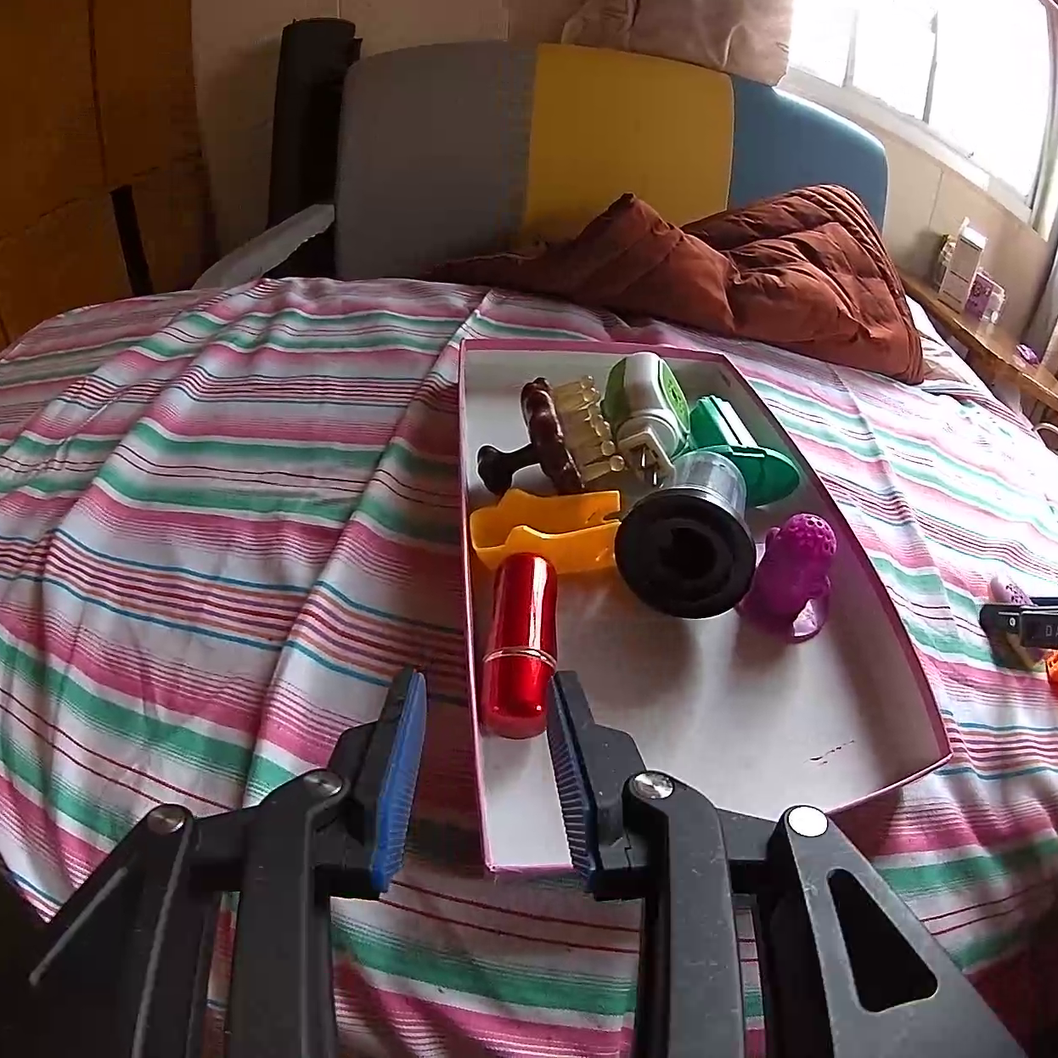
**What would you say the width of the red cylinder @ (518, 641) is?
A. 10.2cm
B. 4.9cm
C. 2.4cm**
C. 2.4cm

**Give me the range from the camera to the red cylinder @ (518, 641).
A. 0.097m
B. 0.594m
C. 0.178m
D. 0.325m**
C. 0.178m

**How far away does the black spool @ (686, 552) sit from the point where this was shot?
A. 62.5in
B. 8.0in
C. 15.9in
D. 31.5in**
B. 8.0in

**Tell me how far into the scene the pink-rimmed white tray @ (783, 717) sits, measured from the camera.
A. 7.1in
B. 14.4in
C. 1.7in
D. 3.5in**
A. 7.1in

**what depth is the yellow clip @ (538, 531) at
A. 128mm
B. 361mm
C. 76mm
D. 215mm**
D. 215mm

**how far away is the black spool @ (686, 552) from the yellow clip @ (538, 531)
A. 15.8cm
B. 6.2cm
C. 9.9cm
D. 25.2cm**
B. 6.2cm

